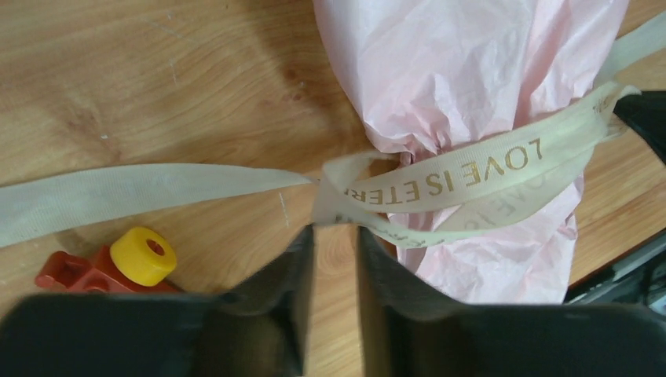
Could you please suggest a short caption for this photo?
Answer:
A pale ribbon with gold lettering lies looped over a piece of pink material.
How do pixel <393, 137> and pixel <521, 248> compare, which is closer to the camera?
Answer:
Pixel <393, 137>
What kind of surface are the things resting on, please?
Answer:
They are resting on a brown surface with a wood grain look.
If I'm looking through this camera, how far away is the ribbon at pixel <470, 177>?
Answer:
15.2 centimeters
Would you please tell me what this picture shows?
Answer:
The picture shows a long cream ribbon with gold lettering looped over crumpled pale pink material, with a red and yellow plastic item to the left and dark gripper parts at the edge of the view.
